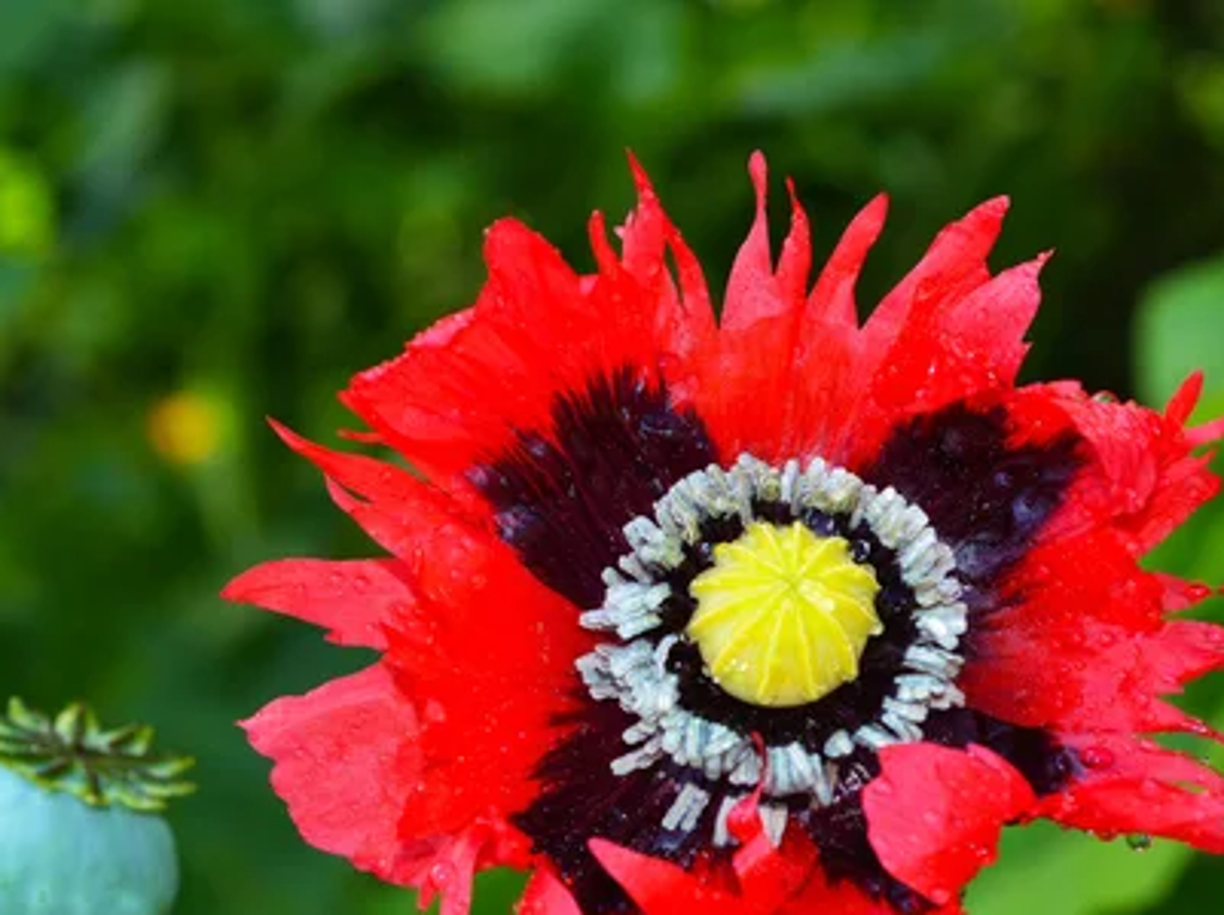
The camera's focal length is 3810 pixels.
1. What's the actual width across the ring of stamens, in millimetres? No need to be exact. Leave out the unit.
39
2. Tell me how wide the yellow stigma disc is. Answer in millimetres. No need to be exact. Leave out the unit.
18
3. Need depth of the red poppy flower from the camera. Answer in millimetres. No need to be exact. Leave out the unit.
372
